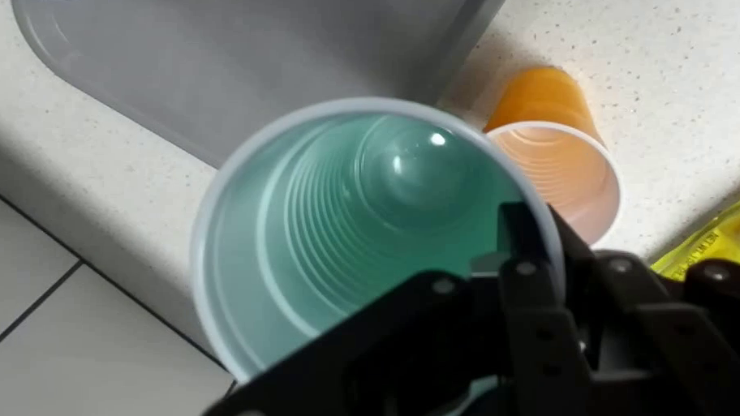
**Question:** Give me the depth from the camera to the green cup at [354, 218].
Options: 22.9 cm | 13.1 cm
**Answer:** 22.9 cm

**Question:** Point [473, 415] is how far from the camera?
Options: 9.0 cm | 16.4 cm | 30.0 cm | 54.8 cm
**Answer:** 9.0 cm

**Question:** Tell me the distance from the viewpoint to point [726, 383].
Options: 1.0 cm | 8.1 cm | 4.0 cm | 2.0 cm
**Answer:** 8.1 cm

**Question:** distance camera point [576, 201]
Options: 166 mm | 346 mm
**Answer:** 346 mm

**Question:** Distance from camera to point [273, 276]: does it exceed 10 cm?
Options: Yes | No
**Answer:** Yes

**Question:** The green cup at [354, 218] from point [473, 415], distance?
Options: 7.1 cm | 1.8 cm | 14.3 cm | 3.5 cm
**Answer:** 14.3 cm

